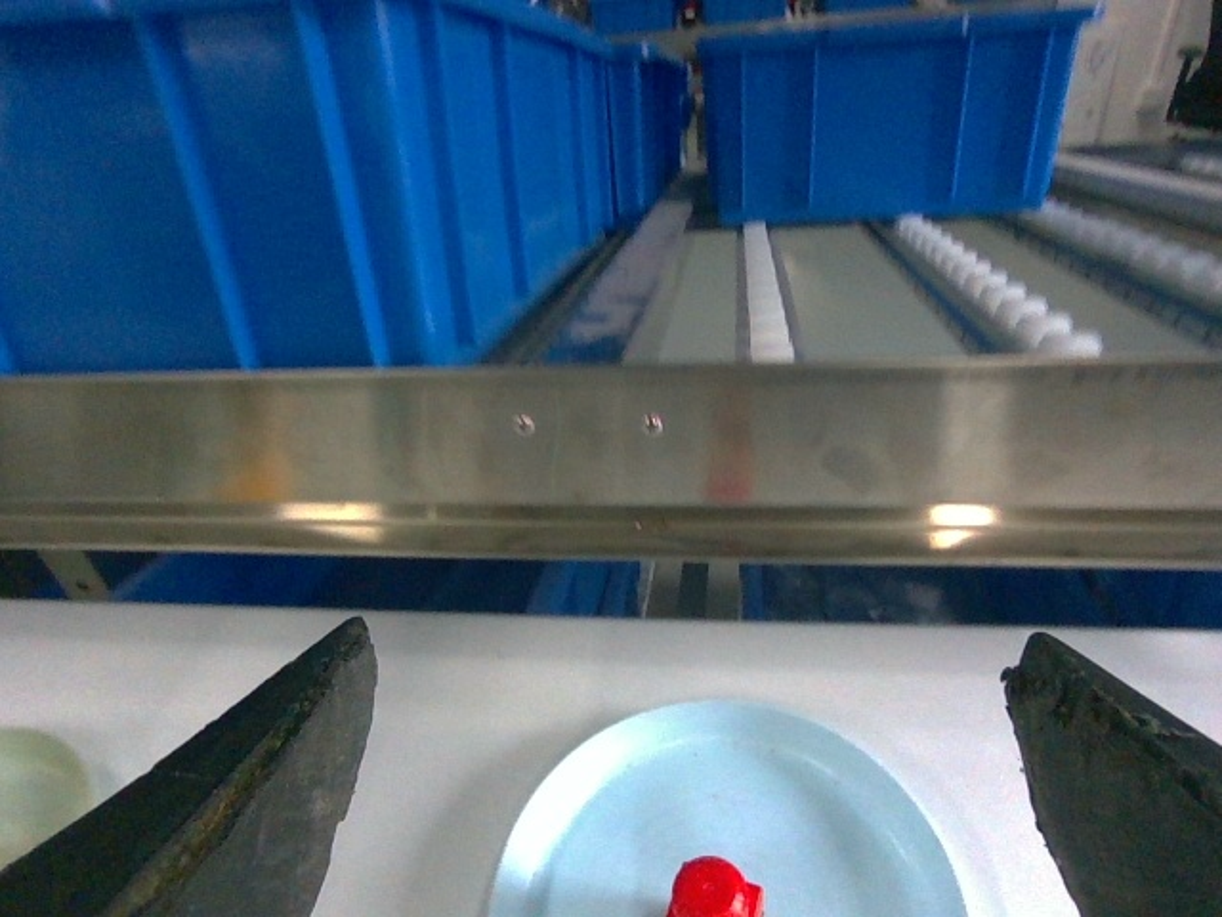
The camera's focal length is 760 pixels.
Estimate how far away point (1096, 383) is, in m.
0.31
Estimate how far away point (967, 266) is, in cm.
56.3
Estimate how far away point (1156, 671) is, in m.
0.40
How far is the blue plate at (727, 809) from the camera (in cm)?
32.9
